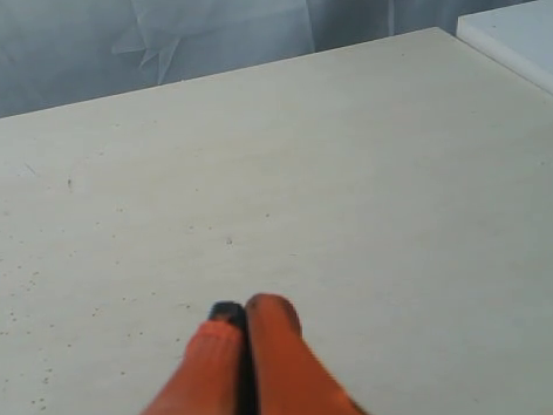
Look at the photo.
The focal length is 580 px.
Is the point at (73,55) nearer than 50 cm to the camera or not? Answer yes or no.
No
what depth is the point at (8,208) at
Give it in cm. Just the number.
49
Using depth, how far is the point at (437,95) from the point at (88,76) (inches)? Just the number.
18
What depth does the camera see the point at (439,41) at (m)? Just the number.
0.68
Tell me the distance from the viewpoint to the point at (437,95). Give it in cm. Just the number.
57
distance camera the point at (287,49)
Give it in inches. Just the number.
31
